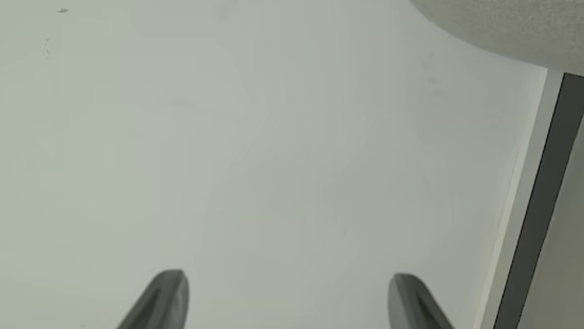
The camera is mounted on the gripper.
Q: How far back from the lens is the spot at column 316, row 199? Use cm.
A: around 62.4 cm
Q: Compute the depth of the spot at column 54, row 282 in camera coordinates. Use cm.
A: around 59.8 cm
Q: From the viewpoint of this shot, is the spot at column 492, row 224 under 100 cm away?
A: yep
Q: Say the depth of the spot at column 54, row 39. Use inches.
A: around 20.8 in
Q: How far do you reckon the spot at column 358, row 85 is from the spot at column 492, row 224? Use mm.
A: around 268 mm
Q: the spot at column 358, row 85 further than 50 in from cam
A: nope
